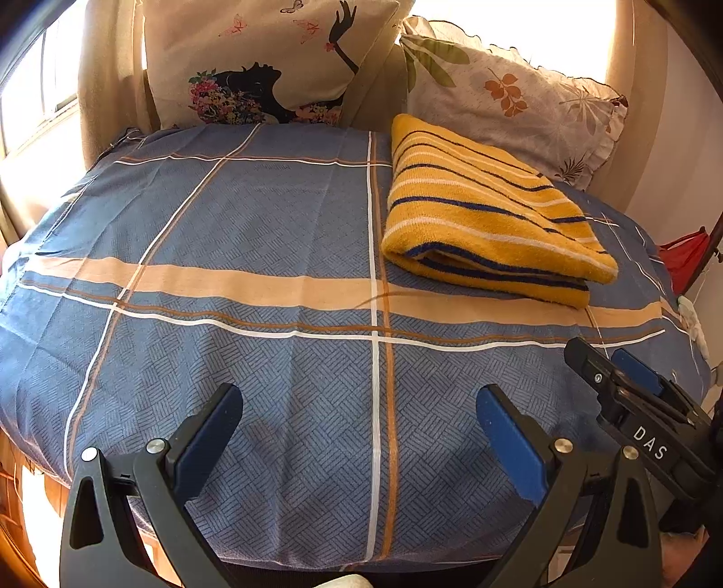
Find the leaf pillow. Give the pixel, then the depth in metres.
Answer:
(510, 99), 0.312 metres

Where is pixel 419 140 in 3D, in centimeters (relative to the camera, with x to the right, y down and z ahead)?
(5.6, -15.2, 22.4)

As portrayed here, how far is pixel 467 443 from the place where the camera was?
0.11 metres

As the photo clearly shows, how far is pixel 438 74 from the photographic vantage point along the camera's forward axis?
1.023ft

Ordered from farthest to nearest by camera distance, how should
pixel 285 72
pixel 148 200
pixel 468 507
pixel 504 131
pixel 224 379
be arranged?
pixel 504 131 → pixel 285 72 → pixel 148 200 → pixel 224 379 → pixel 468 507

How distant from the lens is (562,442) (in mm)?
61

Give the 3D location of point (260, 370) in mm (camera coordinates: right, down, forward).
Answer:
(-50, 34, 131)

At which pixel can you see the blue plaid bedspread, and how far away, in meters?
(270, 235), 0.201 meters

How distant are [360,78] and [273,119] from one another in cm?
16.7

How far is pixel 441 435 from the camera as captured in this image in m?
0.11

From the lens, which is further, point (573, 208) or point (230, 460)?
point (573, 208)

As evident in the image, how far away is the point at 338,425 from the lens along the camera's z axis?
0.12m

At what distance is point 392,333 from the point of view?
0.15 metres

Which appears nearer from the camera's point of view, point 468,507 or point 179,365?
point 468,507

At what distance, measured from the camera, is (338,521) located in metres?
0.09

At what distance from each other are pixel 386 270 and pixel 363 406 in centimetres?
9.7

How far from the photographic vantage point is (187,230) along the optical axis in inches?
7.76

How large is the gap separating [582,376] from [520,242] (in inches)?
3.92

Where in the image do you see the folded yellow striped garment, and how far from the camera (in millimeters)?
(488, 217), 171 millimeters

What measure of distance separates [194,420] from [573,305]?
0.910 ft
